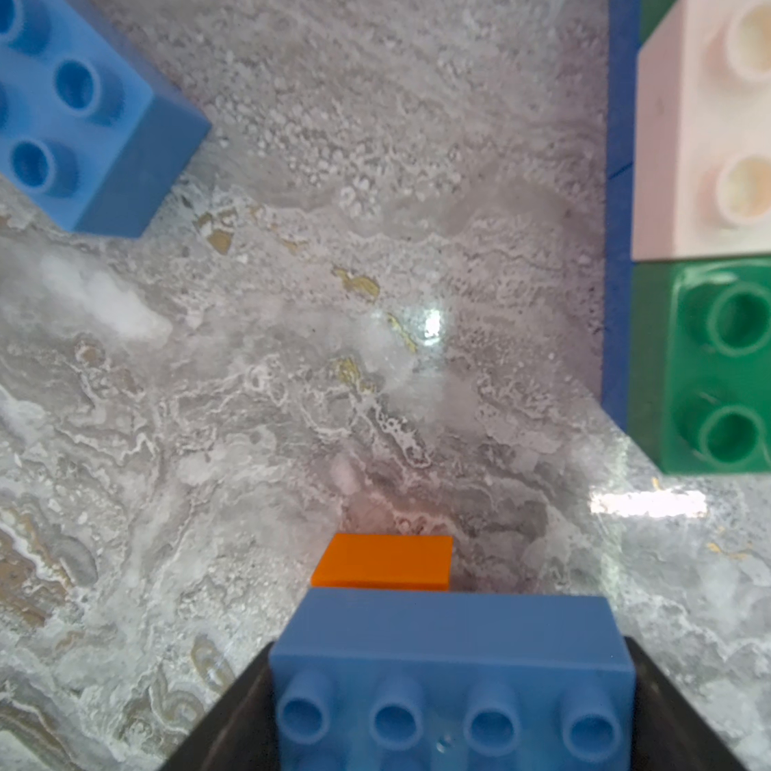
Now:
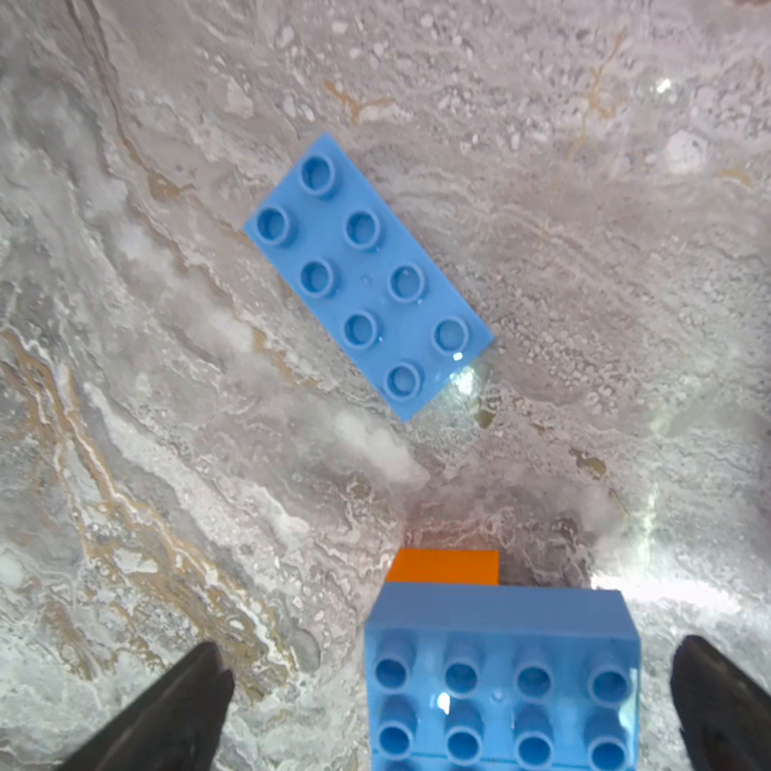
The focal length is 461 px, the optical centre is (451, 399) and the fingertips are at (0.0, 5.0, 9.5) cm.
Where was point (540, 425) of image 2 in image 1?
[290, 241]
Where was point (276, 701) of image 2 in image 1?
[60, 623]
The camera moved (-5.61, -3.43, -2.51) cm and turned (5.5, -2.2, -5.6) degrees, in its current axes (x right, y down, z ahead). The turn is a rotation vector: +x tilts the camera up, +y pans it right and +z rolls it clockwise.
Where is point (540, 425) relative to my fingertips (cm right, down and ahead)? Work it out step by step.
Same point in image 1: (290, 241)
Lens distortion: small
With the camera's turn undone = (290, 241) rotated by (-5.5, 2.2, 5.6) degrees = (327, 277)
Shift in x = 327 - 540 = -213 px
Pixels from centre = 327 - 451 = -124 px
Depth = (focal length * move right - pixels from centre * move ahead) / shift = (461 * (-5.61) - (-124) * (-2.51)) / (-213) = (-2586.21 - 311.24) / (-213) = -2897.45 / (-213) = 13.6 cm
Right of the camera = (x - centre x) * depth / focal length = (540 - 451) * 13.6 / 461 = 2.6 cm
Down from the camera = (y - centre y) * depth / focal length = (425 - 399) * 13.6 / 461 = 0.8 cm
Offset = (right, down, depth) - fingertips = (2.6, 0.8, 13.6) - (0.0, 5.0, 9.5) = (2.6, -4.2, 4.1) cm
Would the fingertips close on that exact spot? no
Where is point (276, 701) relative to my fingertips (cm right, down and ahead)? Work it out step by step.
Same point in image 1: (60, 623)
Lens distortion: small
With the camera's turn undone = (60, 623) rotated by (-5.5, 2.2, 5.6) degrees = (50, 632)
Shift in x = 50 - 276 = -226 px
Pixels from centre = 50 - 451 = -401 px
Depth = (focal length * move right - pixels from centre * move ahead) / shift = (461 * (-5.61) - (-401) * (-2.51)) / (-226) = (-2586.21 - 1006.51) / (-226) = -3592.72 / (-226) = 15.9 cm
Right of the camera: about -6.0 cm
Down from the camera: about 9.8 cm
Offset = (right, down, depth) - fingertips = (-6.0, 9.8, 15.9) - (0.0, 5.0, 9.5) = (-6.0, 4.8, 6.4) cm
Would the fingertips close on that exact spot? no
